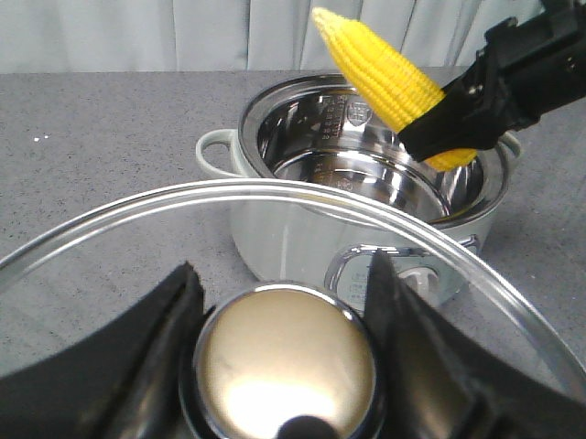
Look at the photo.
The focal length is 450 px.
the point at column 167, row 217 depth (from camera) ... 48 centimeters
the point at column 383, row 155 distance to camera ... 50 centimeters
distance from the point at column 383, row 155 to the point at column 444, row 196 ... 8 centimeters
